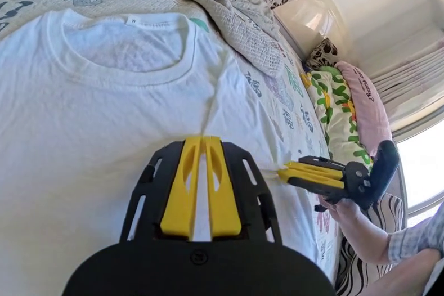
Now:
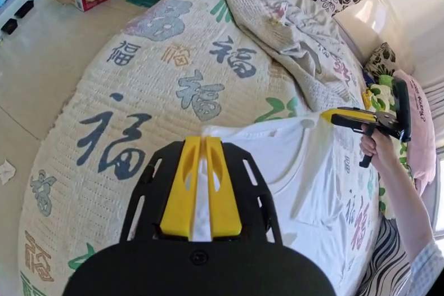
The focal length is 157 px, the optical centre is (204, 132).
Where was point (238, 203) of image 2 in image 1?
on the gripper
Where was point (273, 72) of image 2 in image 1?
[181, 3]
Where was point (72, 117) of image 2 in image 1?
out of view
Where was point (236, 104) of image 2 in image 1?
[123, 4]
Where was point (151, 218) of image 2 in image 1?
on the gripper
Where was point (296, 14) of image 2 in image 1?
out of view
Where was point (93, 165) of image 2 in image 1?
out of view
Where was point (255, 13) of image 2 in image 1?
out of view
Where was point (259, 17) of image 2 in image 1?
out of view
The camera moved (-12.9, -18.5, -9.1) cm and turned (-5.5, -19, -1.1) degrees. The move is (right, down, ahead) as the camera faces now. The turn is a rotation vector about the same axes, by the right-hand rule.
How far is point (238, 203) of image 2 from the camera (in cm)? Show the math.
Same point in image 1: it moves with the camera, so can't triangulate
Depth by eye ≈ 7.1 cm
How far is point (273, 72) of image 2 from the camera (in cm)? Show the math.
Same point in image 1: (181, 3)
Lens distortion: too large to triangulate
Depth by eye ≈ 35.8 cm
